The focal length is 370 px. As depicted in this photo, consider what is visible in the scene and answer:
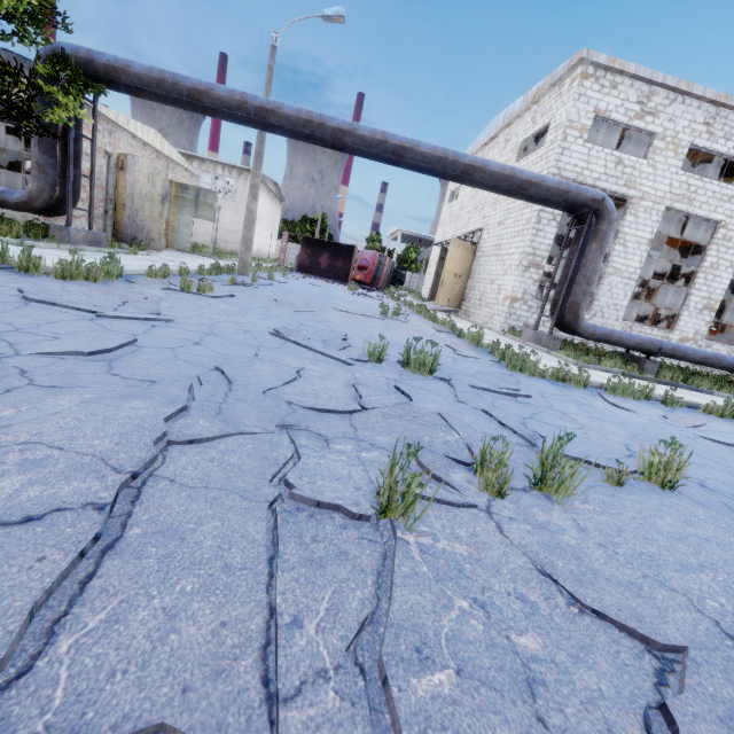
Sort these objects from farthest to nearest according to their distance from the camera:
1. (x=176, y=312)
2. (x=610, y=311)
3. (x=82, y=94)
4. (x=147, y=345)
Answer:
(x=610, y=311)
(x=82, y=94)
(x=176, y=312)
(x=147, y=345)

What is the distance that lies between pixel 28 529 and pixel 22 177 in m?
33.7

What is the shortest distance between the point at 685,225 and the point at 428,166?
29.8 meters

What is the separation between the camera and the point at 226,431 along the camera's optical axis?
2.36 meters

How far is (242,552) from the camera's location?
1.47 metres

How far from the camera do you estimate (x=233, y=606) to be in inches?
48.8

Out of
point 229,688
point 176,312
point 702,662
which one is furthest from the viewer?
point 176,312

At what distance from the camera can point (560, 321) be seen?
1368cm

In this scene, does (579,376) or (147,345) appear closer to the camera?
(147,345)

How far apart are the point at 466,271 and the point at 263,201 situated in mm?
26494

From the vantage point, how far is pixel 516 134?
64.9 ft

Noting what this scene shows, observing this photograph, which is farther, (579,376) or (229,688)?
(579,376)

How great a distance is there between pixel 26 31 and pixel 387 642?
1530 cm

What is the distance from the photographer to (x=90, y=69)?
394 inches

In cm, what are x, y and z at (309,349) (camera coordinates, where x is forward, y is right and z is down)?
(476, -75, -23)

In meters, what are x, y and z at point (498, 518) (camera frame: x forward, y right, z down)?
(2.17, 0.78, 0.90)

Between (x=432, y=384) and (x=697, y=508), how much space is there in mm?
2791

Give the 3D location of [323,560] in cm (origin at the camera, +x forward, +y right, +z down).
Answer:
(152, -18, 80)

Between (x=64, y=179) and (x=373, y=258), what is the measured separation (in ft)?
73.9

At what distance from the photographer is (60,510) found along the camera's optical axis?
1.42 m

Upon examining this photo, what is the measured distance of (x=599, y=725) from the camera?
112 cm

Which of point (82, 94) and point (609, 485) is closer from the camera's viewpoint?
point (609, 485)

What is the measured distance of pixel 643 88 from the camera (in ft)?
49.0
